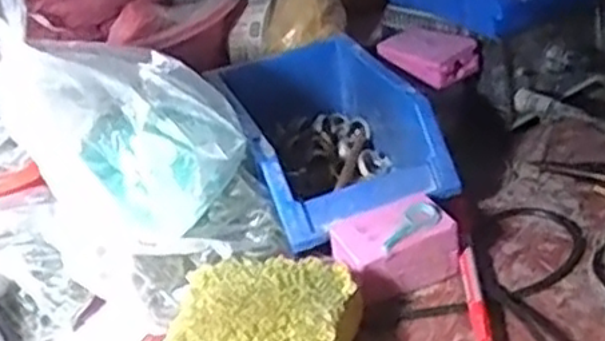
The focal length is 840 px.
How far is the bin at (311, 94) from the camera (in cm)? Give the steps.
Endpoints: (254, 162), (427, 98)
Physical size ≈ 13.3 cm
Size in the image = √((427 - 254)² + (162 - 98)²) = 184 px
Distance from the camera = focal length · physical size / size in the image = 840 · 13.3 / 184 = 60.7 cm
